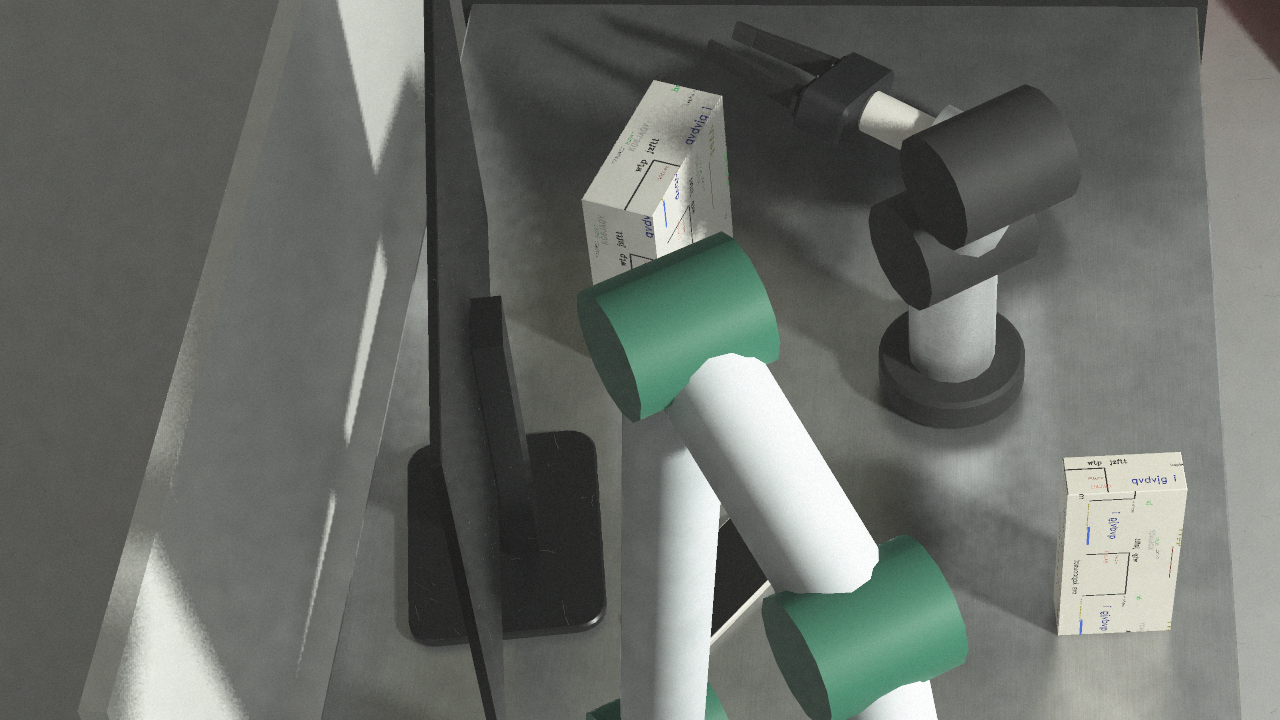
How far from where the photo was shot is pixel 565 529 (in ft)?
7.487

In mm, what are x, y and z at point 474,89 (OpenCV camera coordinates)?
(-170, -277, 2682)

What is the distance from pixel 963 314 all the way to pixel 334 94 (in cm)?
58.9

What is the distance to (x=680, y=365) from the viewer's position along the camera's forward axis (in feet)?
4.628

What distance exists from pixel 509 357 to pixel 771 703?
0.358 m

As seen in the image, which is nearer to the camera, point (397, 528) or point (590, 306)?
point (590, 306)

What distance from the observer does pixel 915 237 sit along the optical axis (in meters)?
2.175

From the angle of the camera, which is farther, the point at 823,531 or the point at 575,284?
the point at 575,284

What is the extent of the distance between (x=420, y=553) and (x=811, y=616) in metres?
0.916

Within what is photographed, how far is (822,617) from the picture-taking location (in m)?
1.405

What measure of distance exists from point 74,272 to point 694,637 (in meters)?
1.892

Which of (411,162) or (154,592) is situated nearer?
(154,592)

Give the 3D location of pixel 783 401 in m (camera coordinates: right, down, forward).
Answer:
(0.079, 0.023, 1.435)

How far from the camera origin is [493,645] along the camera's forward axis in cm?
200.7

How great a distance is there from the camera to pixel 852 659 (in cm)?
140.2

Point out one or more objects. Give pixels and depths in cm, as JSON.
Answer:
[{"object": "box", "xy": [1118, 542], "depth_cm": 208.3}]

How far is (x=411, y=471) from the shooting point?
2339 mm

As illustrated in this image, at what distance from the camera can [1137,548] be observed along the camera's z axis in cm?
208.9
